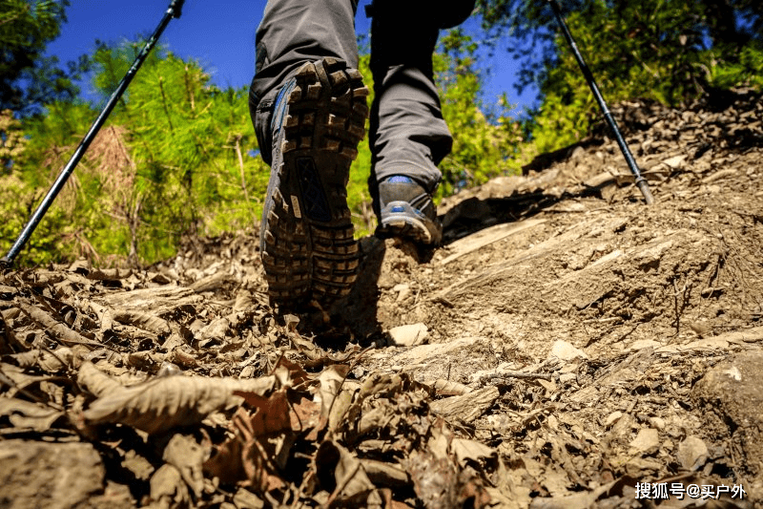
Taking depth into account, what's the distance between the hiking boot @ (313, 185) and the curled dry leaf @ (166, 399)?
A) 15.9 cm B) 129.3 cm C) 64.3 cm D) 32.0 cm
D
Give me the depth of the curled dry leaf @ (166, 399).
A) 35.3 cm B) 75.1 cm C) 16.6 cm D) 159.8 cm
A
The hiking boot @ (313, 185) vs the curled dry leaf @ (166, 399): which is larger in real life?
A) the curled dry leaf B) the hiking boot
B
